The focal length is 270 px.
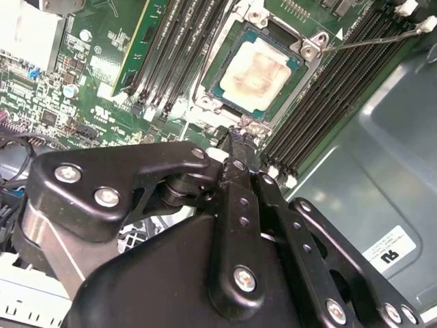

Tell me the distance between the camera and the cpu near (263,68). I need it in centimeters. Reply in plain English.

19.8 cm, roughly.

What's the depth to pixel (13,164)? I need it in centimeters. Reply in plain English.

Pixel (13,164) sits about 24.9 cm away.

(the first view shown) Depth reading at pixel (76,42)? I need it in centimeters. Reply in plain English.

Approximately 19.5 cm.

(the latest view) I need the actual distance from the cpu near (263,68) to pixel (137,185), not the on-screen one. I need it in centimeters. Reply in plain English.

Best guess: 14.7 cm.

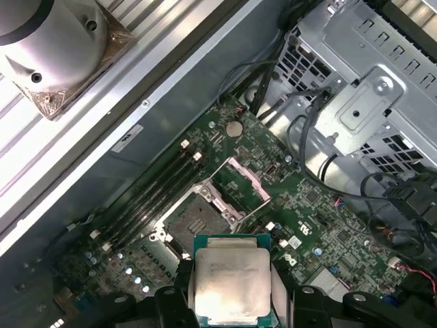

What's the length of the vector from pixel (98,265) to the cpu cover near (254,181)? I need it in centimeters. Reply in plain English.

roughly 21.3 cm

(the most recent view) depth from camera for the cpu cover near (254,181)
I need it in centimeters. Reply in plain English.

The camera is 32.1 cm from the cpu cover near (254,181).

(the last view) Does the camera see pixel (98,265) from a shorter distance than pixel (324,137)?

No.

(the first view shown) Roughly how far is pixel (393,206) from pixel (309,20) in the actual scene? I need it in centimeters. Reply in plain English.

About 13.5 cm, straight-line.

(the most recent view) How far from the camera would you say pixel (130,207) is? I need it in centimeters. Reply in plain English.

It's about 32.4 cm away.

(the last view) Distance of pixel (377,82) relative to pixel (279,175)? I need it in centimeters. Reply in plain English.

My estimate is 13.8 cm.

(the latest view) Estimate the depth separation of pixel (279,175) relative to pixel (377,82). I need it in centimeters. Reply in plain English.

7.6 cm farther.

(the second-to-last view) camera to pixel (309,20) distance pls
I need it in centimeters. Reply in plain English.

18.8 cm, roughly.

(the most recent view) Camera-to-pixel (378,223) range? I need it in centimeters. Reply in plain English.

32.0 cm from the camera.

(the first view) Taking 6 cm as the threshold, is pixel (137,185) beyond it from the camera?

Yes.

